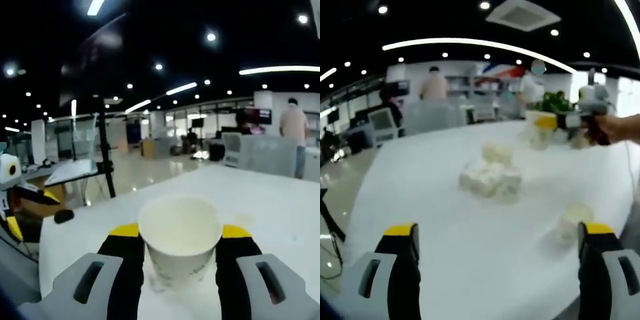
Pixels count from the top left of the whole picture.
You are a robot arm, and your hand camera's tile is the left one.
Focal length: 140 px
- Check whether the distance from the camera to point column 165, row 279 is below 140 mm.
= yes
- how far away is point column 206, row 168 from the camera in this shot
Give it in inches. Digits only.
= 40.0
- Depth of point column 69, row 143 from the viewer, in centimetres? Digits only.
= 571.8
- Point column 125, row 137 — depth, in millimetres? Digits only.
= 6439
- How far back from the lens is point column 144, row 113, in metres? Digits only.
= 6.063
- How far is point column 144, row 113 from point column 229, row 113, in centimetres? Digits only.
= 371.7
